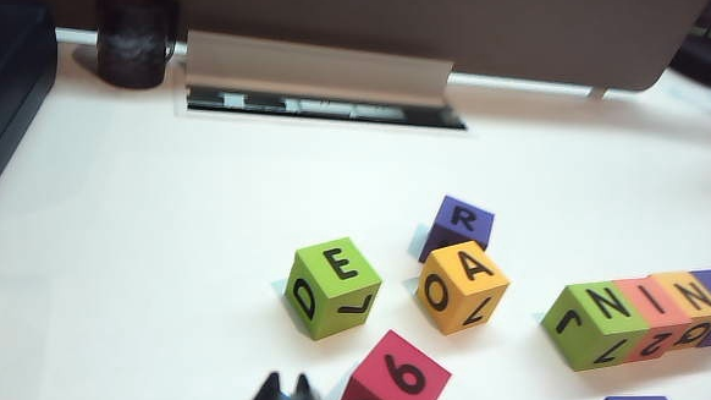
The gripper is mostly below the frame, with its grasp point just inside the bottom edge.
**Is the red block at pixel column 391, row 398 less than 20 centimeters from where the fingers end? (yes/no)**
no

